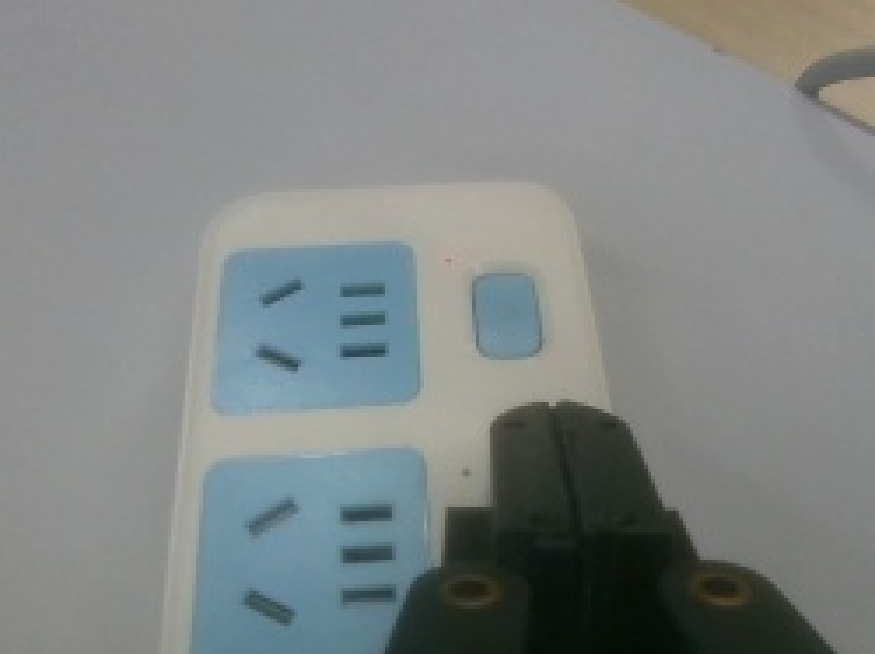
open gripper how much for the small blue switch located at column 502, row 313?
1.2 cm
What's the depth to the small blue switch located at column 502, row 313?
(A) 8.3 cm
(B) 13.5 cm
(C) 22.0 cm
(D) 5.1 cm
B
